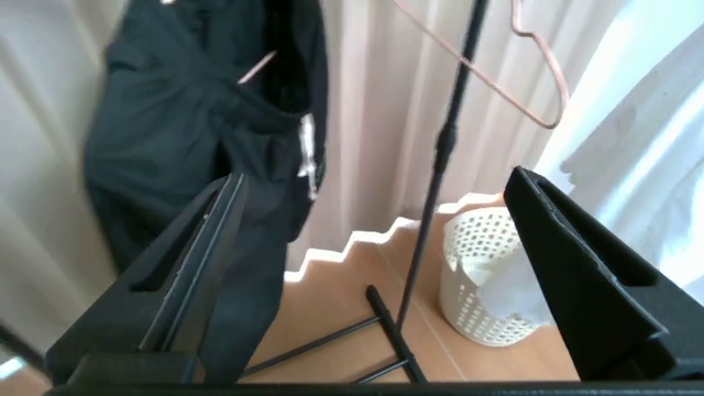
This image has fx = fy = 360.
How much more depth does the surface at (581, 86) have than the surface at (534, 356)?
Options: 11 cm | 6 cm | 19 cm | 33 cm
19 cm
Tell me the distance from the viewpoint to the surface at (552, 344).
Options: 124 cm | 86 cm | 179 cm
124 cm
Distance from the surface at (388, 88) to the surface at (581, 86)?
Options: 89 cm | 41 cm | 191 cm | 412 cm
89 cm
Tell me if the surface at (359, 271) is beyond 240 cm from the camera.
Options: Yes | No
No
